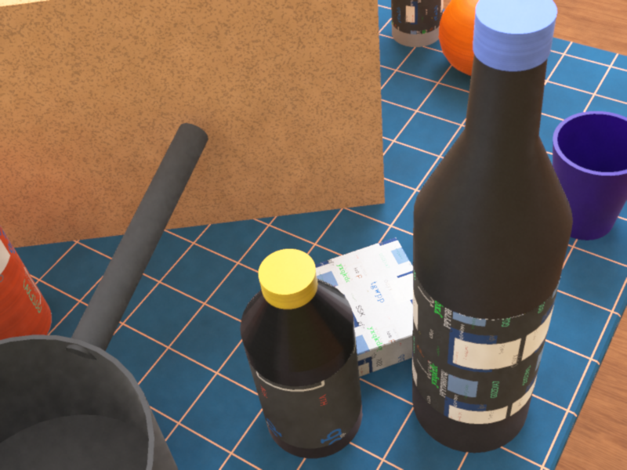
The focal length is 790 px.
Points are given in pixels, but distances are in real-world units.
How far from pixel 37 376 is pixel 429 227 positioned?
0.923ft

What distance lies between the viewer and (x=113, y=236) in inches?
25.61

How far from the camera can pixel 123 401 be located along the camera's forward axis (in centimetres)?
50.3

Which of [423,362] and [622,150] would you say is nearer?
[423,362]

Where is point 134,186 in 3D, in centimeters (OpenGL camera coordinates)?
(-13.9, 3.7, -61.1)

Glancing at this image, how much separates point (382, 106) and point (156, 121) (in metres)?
0.242

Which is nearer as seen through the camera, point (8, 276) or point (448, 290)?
point (448, 290)

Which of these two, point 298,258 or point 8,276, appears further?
point 8,276

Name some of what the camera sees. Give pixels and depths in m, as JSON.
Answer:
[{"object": "box", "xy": [376, 301], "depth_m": 0.548}, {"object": "bottle", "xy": [489, 242], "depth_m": 0.354}, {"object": "cup", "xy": [596, 153], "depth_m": 0.598}]

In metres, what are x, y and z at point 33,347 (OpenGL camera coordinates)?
(-0.171, -0.068, -0.480)

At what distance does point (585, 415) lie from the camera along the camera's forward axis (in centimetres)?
117.8

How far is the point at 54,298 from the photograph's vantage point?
61.4 centimetres

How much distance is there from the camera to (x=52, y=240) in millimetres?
649

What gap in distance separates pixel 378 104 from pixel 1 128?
268 mm

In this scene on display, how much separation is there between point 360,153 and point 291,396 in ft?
0.734

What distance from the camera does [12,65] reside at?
1.699ft

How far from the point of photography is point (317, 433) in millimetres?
482

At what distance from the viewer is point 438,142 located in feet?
2.254
